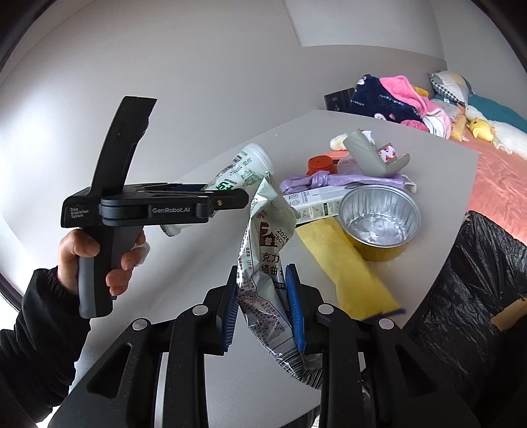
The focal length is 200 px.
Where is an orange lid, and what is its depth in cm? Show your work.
Pixel: (321, 164)
Opposite edges: (307, 166), (334, 164)
Size in pixels = sqrt((334 - 307)**2 + (166 - 164)**2) = 27 px
Actual size ~ 3.5 cm
Depth = focal length * actual size / size in pixels = 200 * 3.5 / 27 = 25.9 cm
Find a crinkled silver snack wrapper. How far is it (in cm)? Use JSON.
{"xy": [267, 250], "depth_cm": 11.2}
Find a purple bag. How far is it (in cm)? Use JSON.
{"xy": [329, 181], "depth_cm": 22.1}
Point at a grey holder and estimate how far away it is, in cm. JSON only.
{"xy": [369, 154], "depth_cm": 17.5}
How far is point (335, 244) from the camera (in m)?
0.17
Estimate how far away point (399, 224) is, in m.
0.18
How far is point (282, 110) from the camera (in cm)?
50.5
